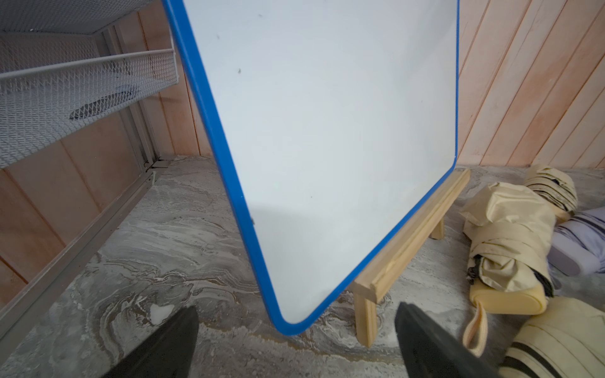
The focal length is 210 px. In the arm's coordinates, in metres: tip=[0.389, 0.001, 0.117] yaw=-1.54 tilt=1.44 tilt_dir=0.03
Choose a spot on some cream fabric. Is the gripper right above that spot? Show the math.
Cream fabric: pixel (509, 225)
Spot straight below the gripper: (295, 332)
Gap right in the picture: about 0.238 m
Gap up in the picture: about 0.125 m
Picture right, in the arm's axes = (cos(yaw), sin(yaw)) = (cos(-1.54), sin(-1.54)) = (0.031, -1.000)
Picture up, in the arm's axes = (-sin(yaw), cos(yaw)) = (1.000, 0.031)
Move = gap right * picture right + gap up * picture up = 0.238 * (0.031, -1.000) + 0.125 * (1.000, 0.031) = (0.132, -0.234) m
Goal = tip + move = (0.389, 0.001) + (0.132, -0.234) = (0.521, -0.233) m
Length of the move = sqrt(0.132^2 + (-0.234)^2) = 0.269 m
Lined up (within 0.02 m)? 0.269 >= 0.02, so no
